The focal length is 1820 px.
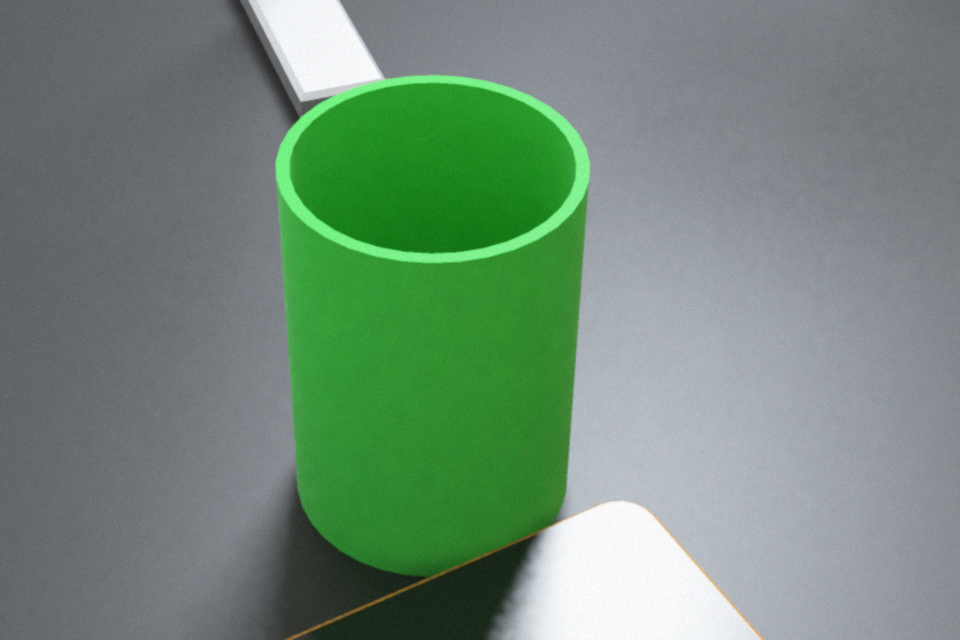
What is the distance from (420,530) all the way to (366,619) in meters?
0.03

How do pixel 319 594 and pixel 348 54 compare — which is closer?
pixel 319 594

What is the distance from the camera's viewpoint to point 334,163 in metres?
0.44

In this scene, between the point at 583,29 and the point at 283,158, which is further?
the point at 583,29

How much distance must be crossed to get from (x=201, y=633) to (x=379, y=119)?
13.2 cm

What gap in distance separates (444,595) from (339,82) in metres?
0.22

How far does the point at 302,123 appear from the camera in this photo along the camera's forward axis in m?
0.43

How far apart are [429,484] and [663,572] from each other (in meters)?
0.06

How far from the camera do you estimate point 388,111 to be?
443mm

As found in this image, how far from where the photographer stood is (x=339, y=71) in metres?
0.60

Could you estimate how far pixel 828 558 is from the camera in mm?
463

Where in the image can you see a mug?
[431,339]

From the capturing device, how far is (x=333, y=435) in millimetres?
435

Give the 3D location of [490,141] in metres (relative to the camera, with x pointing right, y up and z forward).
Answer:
(0.003, 0.044, 0.448)

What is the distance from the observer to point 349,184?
0.45 m

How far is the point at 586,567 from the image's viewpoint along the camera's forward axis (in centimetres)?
44.8

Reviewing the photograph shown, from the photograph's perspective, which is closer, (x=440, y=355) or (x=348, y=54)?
(x=440, y=355)

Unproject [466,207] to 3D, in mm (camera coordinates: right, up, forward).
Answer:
(-3, 29, 464)
